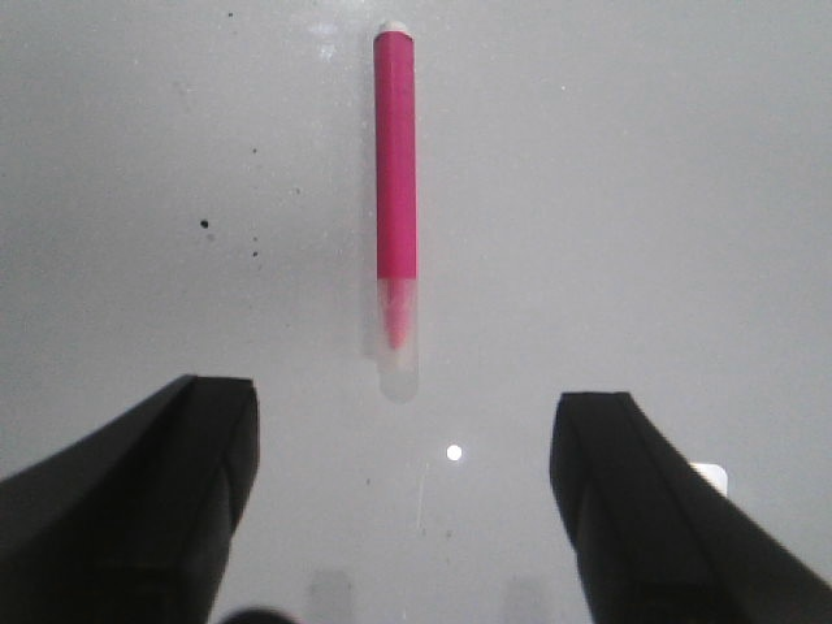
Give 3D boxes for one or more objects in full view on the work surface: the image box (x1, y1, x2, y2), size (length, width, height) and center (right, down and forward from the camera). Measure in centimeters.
1. pink pen: [374, 22, 417, 373]; [13.9, 1.5, 1.6]; [-0.8, -4.7, 24.7] cm

